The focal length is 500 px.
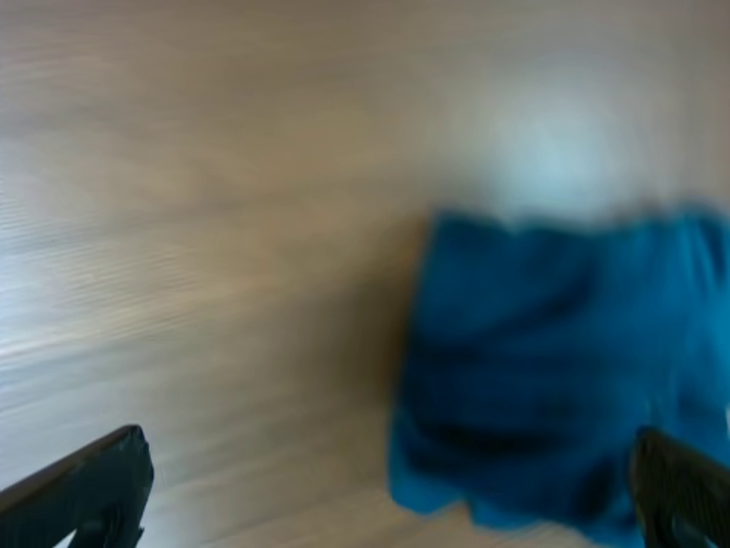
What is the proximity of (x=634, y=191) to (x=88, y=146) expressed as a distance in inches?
13.35

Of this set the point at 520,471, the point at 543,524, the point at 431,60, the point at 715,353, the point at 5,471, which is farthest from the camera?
the point at 715,353

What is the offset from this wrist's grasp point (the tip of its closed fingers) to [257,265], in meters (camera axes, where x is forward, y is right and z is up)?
(0.172, -0.061, 0.038)

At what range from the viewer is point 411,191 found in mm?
290

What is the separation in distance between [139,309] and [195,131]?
0.093 metres

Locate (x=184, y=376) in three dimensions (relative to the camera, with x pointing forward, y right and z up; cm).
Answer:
(26.1, -9.3, -5.3)

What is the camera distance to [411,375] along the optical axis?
29.8 centimetres

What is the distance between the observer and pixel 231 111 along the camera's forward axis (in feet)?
0.845

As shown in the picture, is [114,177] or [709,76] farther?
[709,76]

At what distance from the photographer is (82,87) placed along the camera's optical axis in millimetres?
237

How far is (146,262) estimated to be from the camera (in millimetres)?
251

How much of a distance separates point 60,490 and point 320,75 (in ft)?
0.792

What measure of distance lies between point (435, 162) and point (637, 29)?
0.605 ft

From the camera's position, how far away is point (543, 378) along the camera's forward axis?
32.3 cm

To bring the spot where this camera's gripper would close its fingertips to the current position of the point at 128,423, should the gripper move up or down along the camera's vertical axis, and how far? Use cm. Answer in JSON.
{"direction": "down", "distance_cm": 4.3}

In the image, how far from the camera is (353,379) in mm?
289

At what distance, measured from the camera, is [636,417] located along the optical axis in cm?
33.8

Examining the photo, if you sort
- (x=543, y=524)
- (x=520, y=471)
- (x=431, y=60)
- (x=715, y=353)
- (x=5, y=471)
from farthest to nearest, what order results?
(x=715, y=353) > (x=543, y=524) > (x=520, y=471) > (x=431, y=60) > (x=5, y=471)

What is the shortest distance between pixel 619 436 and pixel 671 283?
0.120m

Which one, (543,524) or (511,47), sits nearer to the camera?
(511,47)

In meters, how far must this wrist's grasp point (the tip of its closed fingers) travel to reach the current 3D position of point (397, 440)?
0.215

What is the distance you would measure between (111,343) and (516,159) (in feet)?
0.831

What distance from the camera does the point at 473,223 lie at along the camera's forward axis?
0.304 m

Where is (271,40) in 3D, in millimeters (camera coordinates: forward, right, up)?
(260, -49, 122)

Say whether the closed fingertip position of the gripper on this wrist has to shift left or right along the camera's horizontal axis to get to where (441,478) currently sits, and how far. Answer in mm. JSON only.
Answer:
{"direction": "right", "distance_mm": 43}

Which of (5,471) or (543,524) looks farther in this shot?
(543,524)

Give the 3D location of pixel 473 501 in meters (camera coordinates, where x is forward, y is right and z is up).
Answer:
(0.316, 0.071, -0.148)
